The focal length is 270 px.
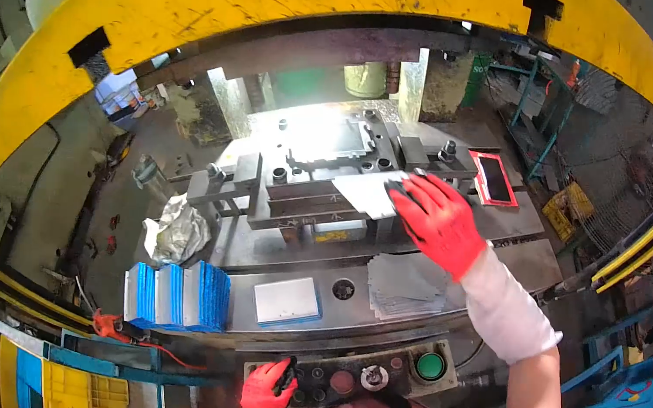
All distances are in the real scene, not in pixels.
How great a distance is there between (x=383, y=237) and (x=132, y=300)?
1.969 ft

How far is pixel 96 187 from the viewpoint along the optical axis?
2094 millimetres

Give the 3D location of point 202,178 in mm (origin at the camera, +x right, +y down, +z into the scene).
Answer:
(-281, -62, 560)

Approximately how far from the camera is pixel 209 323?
430mm

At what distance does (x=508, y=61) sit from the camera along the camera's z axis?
2.663 m

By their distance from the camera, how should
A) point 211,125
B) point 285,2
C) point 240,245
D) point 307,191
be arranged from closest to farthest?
1. point 285,2
2. point 307,191
3. point 240,245
4. point 211,125

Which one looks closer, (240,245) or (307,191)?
(307,191)

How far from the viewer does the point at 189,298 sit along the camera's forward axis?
48.5 centimetres

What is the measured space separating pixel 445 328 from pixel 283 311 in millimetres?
463

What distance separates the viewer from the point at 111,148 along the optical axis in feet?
7.532

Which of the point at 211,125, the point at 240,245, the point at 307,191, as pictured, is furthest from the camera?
the point at 211,125

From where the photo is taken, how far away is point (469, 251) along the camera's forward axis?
0.278 m

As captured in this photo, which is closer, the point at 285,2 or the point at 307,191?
the point at 285,2

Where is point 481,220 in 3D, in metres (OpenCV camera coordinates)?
(0.398, 0.037, 0.606)

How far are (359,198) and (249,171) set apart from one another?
28.5 cm

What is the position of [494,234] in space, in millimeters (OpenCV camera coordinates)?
(426, 70, 580)

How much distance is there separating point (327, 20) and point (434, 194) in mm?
224

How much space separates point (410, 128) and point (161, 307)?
0.849 metres

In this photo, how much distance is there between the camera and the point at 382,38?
235mm

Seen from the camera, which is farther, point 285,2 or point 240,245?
point 240,245

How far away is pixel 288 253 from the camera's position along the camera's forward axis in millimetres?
586

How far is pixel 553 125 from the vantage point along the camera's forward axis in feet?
6.245

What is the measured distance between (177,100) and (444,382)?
111.0cm
